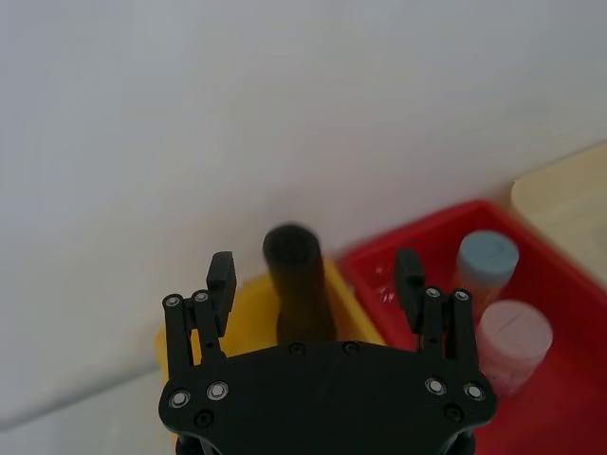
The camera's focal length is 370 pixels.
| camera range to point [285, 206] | 330mm |
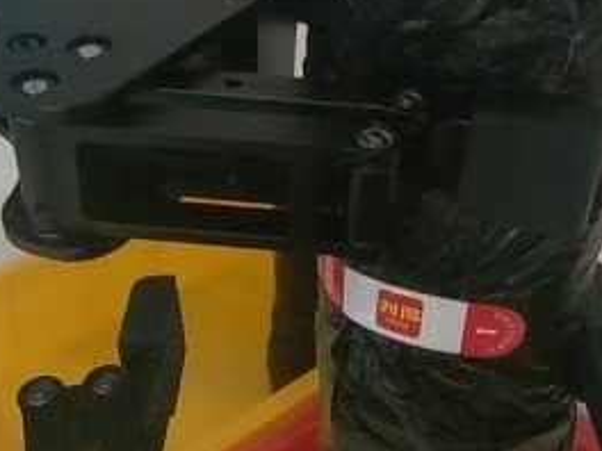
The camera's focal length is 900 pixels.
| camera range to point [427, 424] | 155mm |
